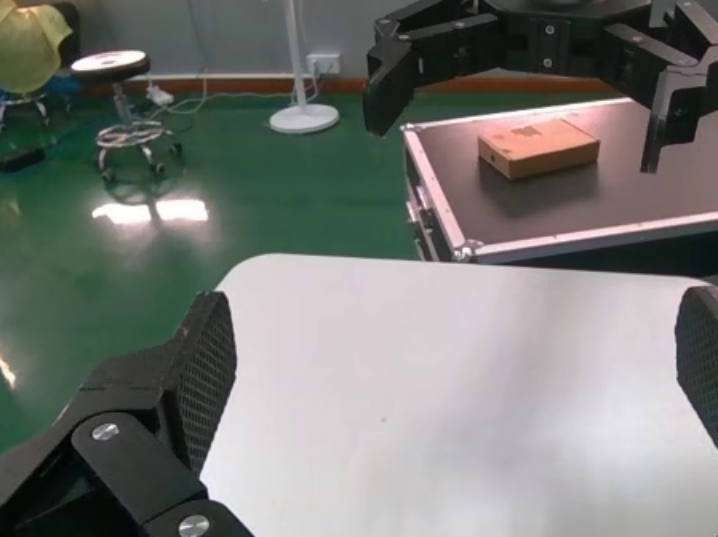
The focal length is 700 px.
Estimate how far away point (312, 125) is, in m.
3.240
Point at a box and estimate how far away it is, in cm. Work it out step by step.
Location: (528, 151)
Edge pixels: (484, 160), (589, 135)
Span in pixels = √((589 − 484)² + (160 − 135)²) = 108 px
Actual span ≈ 27.0 cm
Distance = focal length × actual span ÷ span in pixels = 700 × 27.0 ÷ 108 = 175.0 cm
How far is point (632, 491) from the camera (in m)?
0.534
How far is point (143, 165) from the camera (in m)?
3.044
